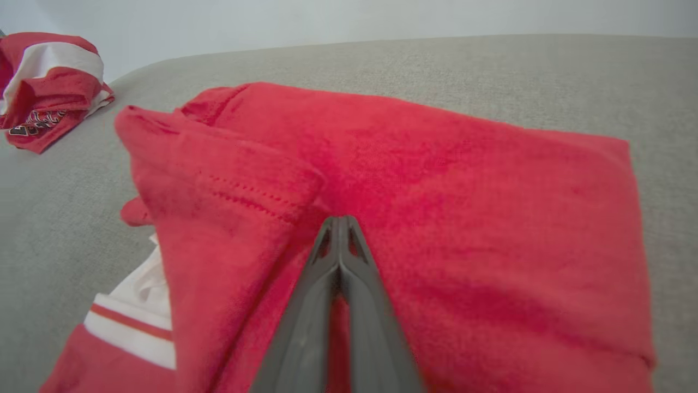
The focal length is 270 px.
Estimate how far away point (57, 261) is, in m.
0.169
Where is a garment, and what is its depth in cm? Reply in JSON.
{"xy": [54, 90], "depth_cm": 27.6}
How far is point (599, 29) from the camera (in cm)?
33.8
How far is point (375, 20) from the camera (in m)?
0.452
